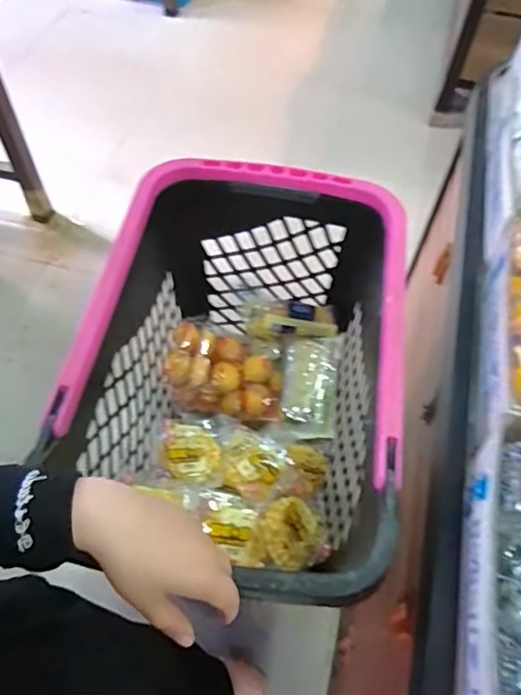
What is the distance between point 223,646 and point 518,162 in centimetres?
108.7

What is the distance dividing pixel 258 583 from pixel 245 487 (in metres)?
0.28

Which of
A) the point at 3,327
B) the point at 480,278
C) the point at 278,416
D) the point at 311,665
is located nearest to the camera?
the point at 480,278

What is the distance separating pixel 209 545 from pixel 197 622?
0.93 m

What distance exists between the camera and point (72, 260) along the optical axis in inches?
70.67

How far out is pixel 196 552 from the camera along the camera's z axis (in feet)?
1.19

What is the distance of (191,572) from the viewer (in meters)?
0.36

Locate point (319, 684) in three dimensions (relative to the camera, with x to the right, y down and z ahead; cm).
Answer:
(12.6, 71.4, 117.0)

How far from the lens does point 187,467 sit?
0.81m

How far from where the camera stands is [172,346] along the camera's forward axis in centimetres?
93.0

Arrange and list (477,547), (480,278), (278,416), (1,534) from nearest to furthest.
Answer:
(1,534) → (477,547) → (480,278) → (278,416)

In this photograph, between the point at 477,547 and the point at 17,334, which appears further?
the point at 17,334

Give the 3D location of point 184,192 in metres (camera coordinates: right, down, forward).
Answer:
(-0.115, -0.233, 0.828)

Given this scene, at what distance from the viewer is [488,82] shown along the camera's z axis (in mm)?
1076

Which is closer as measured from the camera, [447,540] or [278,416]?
[447,540]

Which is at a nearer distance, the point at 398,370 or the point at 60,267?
the point at 398,370

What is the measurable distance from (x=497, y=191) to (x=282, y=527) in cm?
57.1

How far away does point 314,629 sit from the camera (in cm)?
121.1

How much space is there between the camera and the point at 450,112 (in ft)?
7.34

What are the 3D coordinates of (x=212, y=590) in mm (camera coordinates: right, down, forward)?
(-33, 164, 373)

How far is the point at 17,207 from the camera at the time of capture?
6.055 ft

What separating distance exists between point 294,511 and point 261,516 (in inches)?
1.62

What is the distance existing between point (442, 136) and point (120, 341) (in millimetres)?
2014
